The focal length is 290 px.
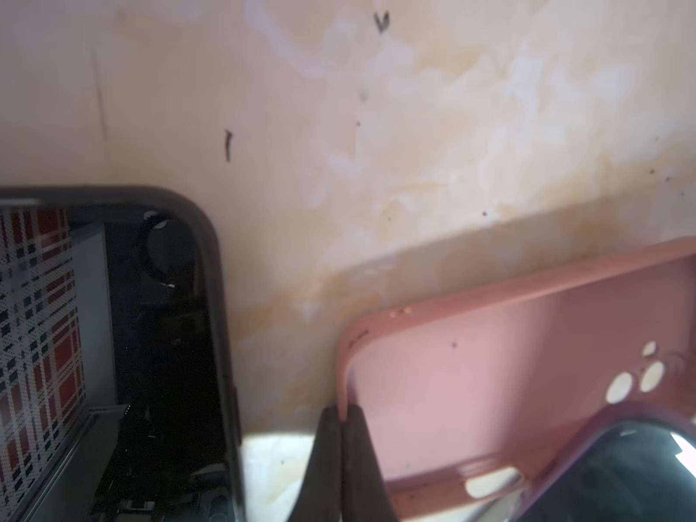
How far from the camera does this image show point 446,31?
0.08 metres

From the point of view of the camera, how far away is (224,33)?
62 millimetres

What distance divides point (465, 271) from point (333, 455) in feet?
0.21

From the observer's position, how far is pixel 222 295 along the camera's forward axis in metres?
0.07

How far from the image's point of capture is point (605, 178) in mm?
103

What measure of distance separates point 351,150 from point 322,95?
0.01 m

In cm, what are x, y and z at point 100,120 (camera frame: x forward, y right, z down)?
(5.9, -5.1, -2.7)

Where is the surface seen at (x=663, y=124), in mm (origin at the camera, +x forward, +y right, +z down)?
(105, 111, -45)

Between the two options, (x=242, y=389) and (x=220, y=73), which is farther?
(x=242, y=389)

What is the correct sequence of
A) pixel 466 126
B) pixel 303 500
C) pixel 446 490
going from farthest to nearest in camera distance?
1. pixel 446 490
2. pixel 466 126
3. pixel 303 500

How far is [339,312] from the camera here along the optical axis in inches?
3.47

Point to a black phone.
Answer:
(75,361)

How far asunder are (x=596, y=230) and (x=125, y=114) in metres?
0.15

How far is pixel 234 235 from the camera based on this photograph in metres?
0.07

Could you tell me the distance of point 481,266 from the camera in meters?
0.10

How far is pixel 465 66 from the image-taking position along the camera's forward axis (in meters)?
0.08

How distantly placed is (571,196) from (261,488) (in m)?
0.14

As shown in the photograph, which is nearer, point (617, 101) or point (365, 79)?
point (365, 79)
